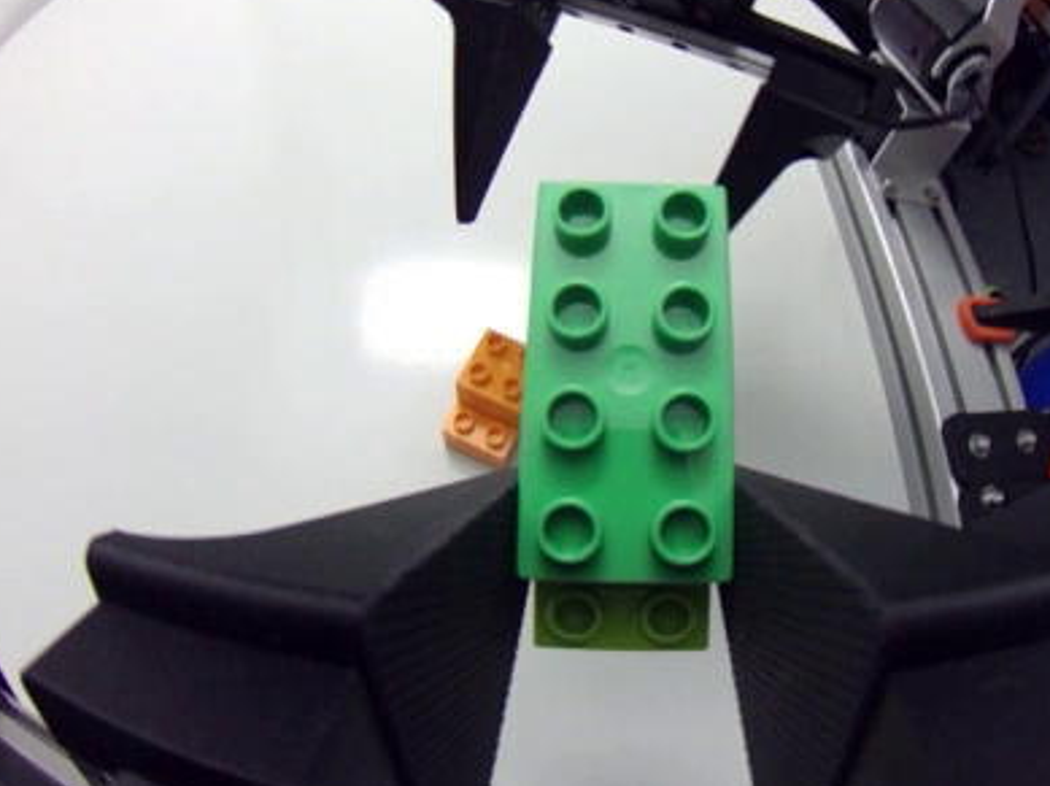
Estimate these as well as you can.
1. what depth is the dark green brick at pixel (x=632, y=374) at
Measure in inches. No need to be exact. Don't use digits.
four inches
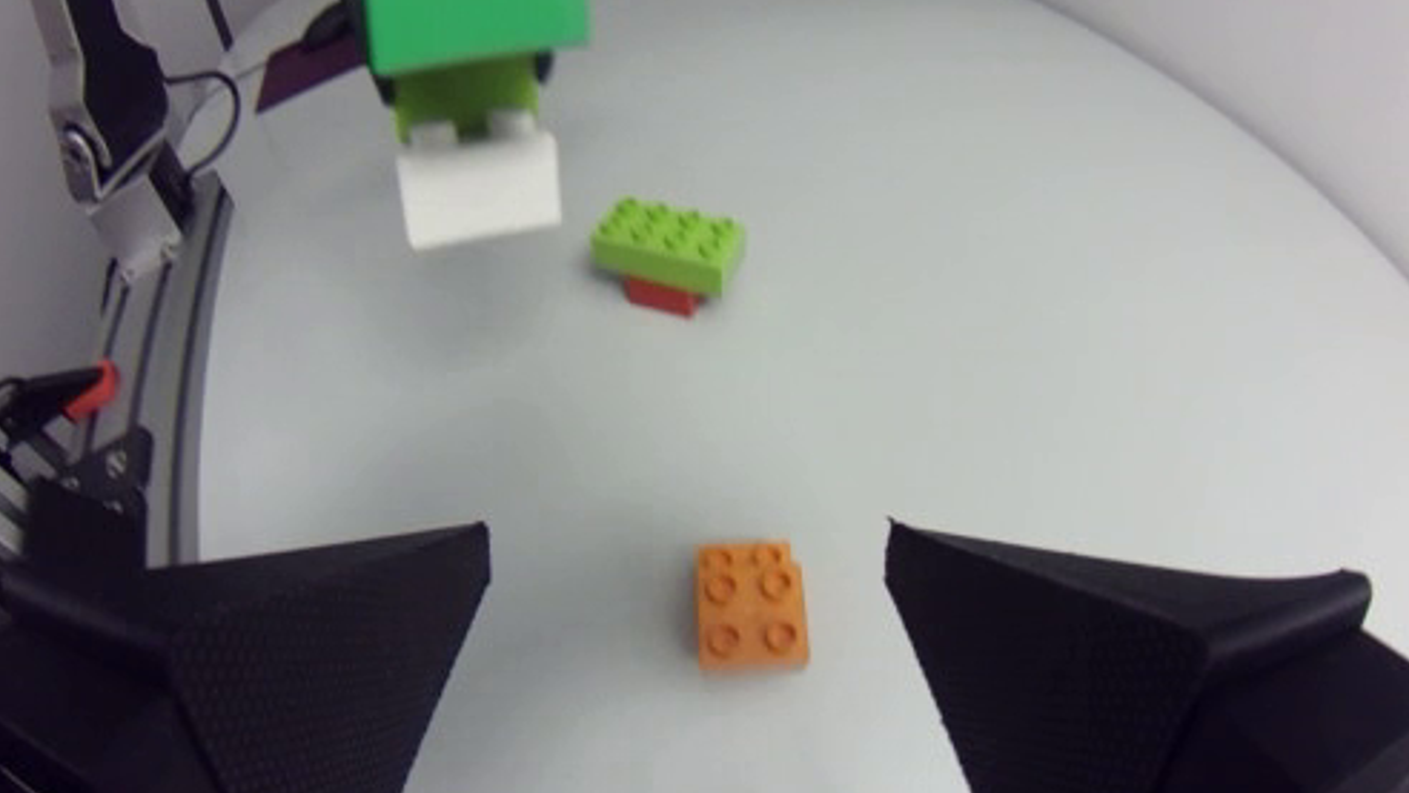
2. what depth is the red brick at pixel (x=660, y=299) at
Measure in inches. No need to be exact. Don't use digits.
twelve inches
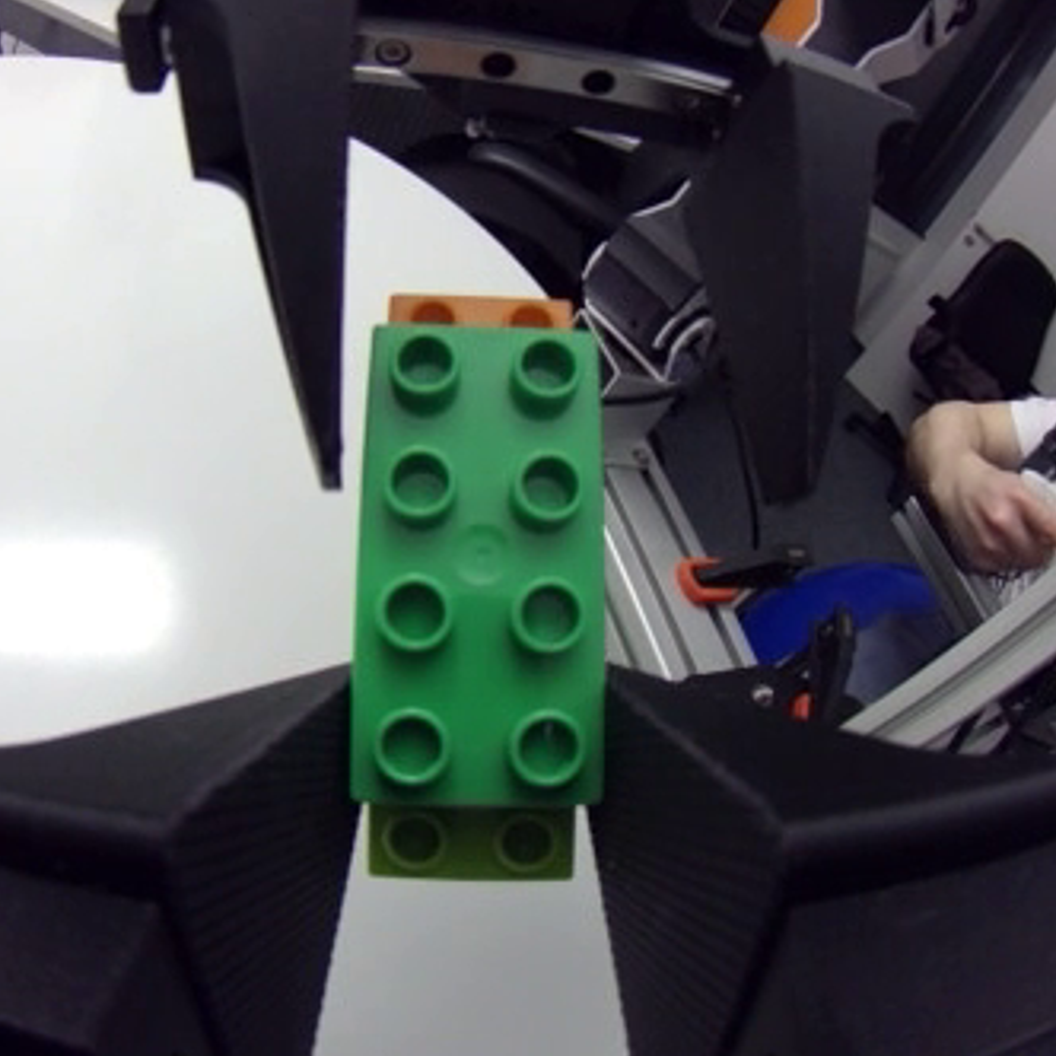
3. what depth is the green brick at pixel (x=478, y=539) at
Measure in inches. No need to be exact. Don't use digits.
four inches
